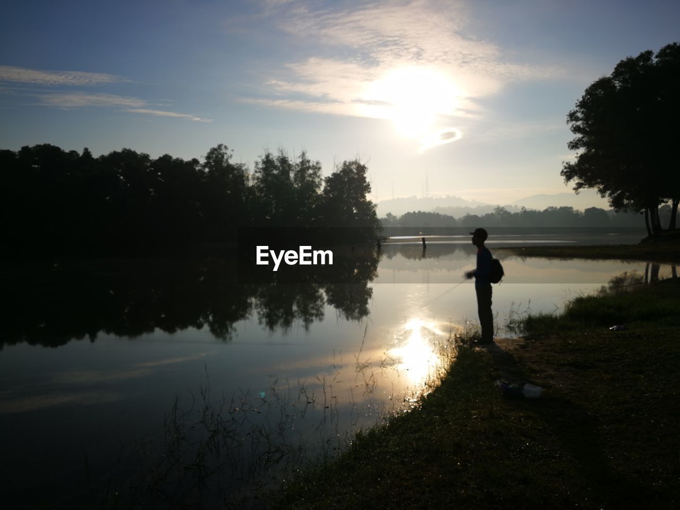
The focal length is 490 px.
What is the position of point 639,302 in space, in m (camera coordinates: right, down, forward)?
(8.77, 1.39, 14.34)

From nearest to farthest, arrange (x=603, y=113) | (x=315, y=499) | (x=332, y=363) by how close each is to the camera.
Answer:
(x=315, y=499)
(x=332, y=363)
(x=603, y=113)

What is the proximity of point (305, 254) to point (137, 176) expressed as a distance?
82.7 feet

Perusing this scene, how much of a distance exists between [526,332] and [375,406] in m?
6.38

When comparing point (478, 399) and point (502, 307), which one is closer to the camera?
point (478, 399)

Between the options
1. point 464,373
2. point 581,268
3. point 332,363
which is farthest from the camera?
point 581,268

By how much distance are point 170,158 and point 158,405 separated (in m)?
67.8

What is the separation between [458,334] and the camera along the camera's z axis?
1259 cm

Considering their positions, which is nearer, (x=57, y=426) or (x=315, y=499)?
(x=315, y=499)

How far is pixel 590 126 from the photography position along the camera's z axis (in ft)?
164

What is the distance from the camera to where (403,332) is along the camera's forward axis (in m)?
13.6

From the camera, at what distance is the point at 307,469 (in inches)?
232

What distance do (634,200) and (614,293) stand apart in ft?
132

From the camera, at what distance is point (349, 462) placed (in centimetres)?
577

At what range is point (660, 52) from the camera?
152ft

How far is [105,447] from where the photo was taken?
689 centimetres

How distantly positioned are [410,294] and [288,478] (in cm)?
1566

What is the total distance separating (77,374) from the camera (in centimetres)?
1050

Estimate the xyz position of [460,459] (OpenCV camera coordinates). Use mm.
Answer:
(1342, 2268, 5441)

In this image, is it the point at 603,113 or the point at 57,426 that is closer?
the point at 57,426

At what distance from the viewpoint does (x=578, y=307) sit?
1423cm

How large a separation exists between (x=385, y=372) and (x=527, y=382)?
2894 mm

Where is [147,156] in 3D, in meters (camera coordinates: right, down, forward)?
(-27.50, -14.07, 70.00)
